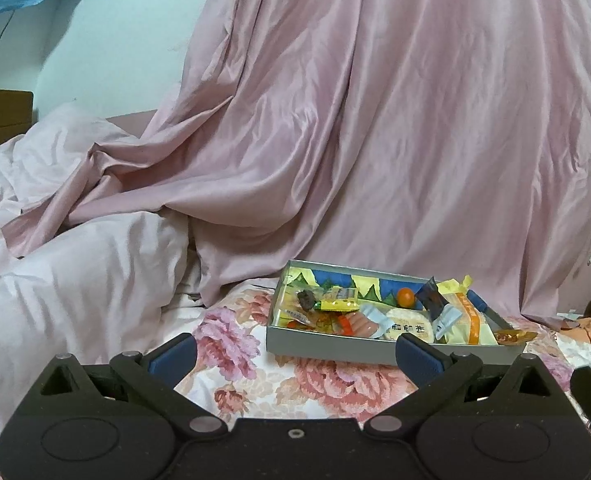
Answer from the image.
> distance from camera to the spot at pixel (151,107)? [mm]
756 mm from the camera.
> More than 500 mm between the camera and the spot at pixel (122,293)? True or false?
False
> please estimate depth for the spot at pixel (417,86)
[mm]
The depth is 603 mm.
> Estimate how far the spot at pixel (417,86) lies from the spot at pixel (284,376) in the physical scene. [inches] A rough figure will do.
Somewhere around 26 in.
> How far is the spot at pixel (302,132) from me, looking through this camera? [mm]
Depth: 541 mm.
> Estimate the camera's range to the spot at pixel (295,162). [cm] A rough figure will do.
Roughly 52 cm.
